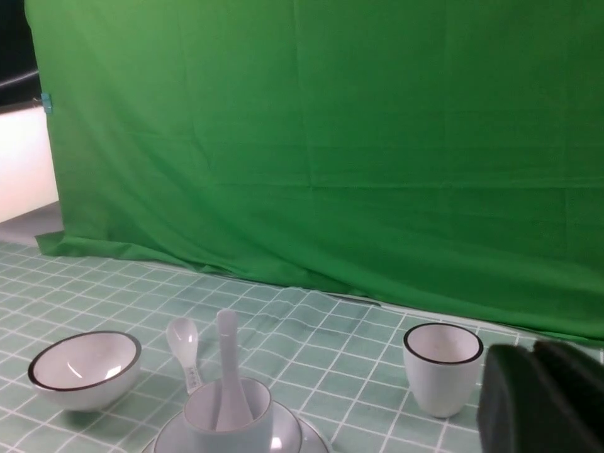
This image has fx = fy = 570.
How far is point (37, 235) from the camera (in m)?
1.09
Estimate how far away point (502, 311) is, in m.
0.74
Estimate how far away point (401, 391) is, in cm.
62.1
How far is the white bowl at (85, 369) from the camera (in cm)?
57.5
